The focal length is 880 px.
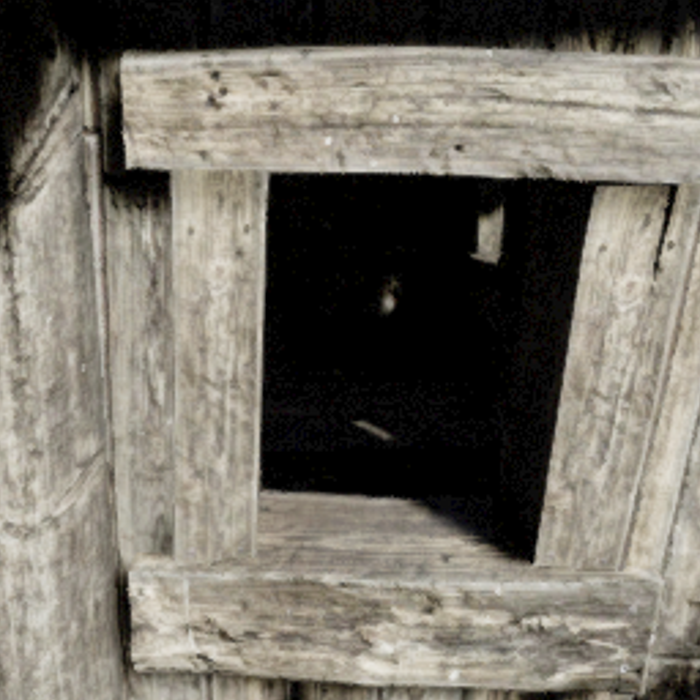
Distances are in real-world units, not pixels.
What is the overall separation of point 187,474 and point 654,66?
4.43 ft

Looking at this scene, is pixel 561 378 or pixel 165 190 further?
pixel 561 378

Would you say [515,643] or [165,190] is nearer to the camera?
[165,190]

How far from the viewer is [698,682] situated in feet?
8.20

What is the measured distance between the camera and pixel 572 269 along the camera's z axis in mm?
2157

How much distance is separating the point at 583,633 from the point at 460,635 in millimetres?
317

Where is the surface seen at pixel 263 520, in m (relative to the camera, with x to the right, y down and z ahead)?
(-0.25, 0.50, 2.46)

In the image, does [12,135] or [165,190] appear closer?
[12,135]

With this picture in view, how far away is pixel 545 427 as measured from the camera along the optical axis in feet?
7.48

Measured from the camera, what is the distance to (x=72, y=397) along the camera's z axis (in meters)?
1.96

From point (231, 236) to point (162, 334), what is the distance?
30 cm

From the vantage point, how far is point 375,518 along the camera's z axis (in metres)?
2.54

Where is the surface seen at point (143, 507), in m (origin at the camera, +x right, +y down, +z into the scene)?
(-0.55, 0.42, 2.22)

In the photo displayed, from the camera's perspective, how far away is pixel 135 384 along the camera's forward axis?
213 centimetres

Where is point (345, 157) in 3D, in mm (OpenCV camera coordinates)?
(-23, -391, 1940)

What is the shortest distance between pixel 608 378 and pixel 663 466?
300 mm

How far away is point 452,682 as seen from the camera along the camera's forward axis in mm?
2320

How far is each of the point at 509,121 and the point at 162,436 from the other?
106 centimetres

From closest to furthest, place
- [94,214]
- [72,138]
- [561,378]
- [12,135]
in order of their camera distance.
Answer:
[12,135]
[72,138]
[94,214]
[561,378]

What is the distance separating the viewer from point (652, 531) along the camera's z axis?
234 centimetres

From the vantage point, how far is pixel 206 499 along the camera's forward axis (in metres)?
2.20

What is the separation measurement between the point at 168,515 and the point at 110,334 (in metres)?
0.50

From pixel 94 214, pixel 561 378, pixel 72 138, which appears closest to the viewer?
pixel 72 138
